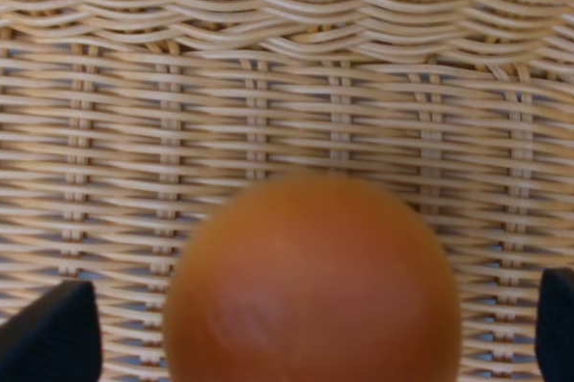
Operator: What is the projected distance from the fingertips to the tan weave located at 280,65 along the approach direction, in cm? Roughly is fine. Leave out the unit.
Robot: 6
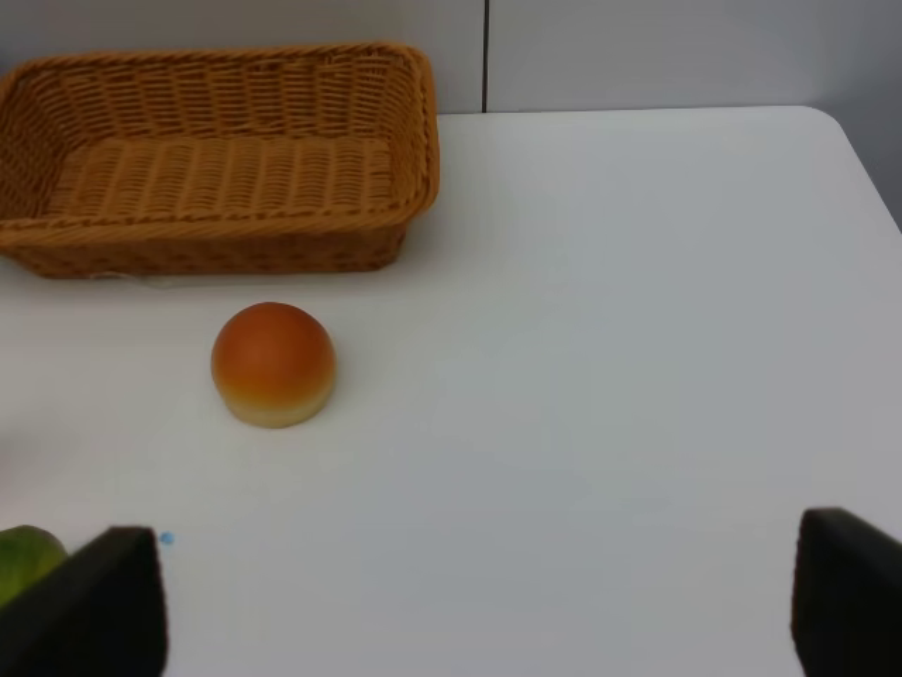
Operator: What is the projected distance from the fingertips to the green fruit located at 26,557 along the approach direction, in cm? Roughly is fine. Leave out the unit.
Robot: 20
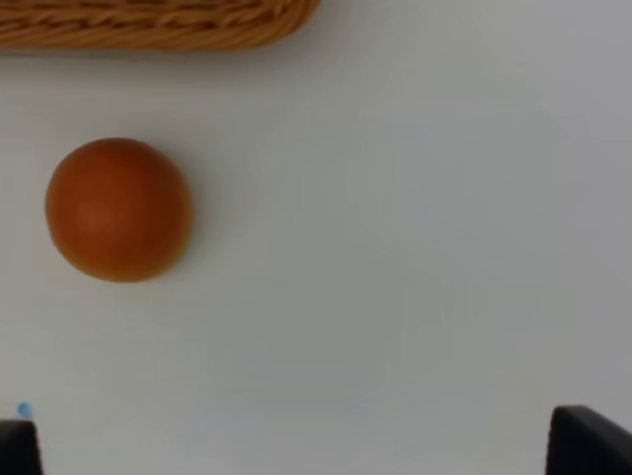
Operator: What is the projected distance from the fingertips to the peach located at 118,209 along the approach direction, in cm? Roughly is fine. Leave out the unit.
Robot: 18
